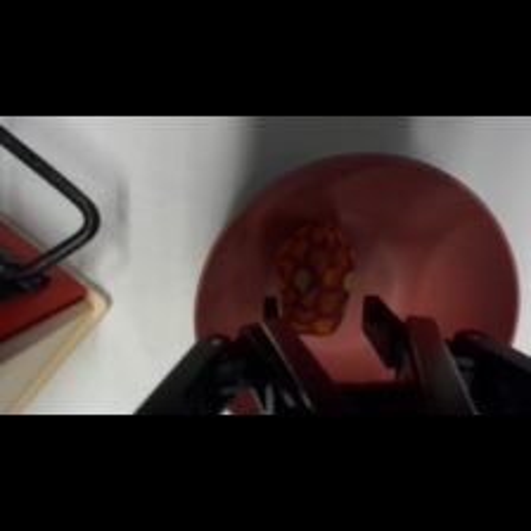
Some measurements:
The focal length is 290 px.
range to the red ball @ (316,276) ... 15.2 cm
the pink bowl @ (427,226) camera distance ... 17.9 cm
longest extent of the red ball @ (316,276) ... 6.2 cm
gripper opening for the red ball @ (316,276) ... 3.9 cm
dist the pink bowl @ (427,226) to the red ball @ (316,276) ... 8.5 cm
